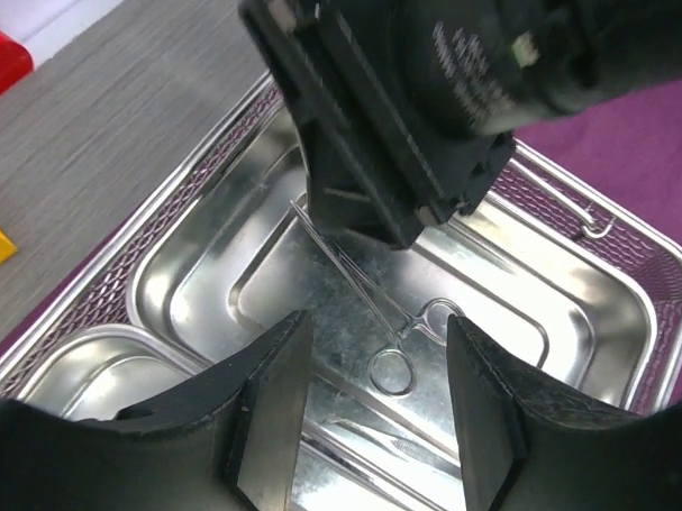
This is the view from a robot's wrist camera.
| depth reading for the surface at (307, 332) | 13.8 centimetres |
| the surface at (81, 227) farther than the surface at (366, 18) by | 14.2 centimetres |
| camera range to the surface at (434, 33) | 13.4 centimetres |
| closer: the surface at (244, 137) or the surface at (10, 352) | The surface at (10, 352) |
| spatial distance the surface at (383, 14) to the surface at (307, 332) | 9.6 centimetres |
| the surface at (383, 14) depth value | 14.4 centimetres |
